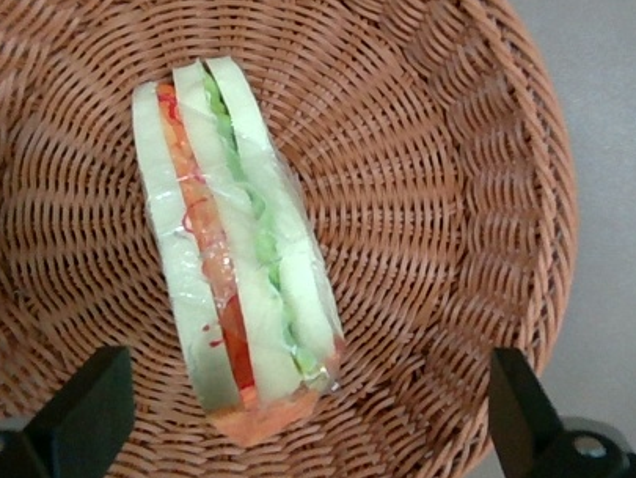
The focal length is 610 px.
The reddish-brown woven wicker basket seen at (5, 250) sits 20.0 centimeters from the gripper's fingertips.
